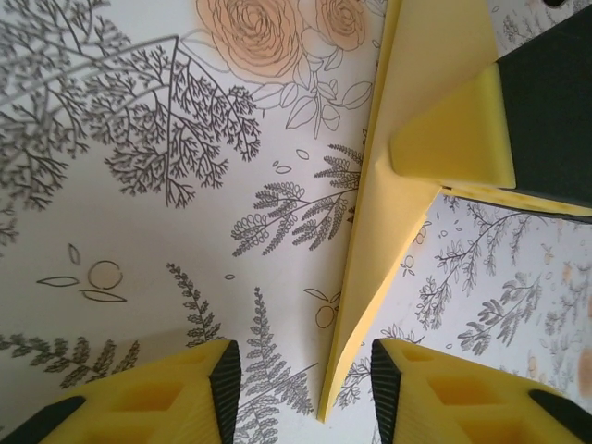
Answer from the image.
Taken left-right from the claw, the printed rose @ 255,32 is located 16 mm to the left.
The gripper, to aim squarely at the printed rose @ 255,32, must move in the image up.
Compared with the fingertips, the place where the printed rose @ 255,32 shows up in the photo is higher.
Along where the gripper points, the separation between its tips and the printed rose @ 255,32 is 63 mm.
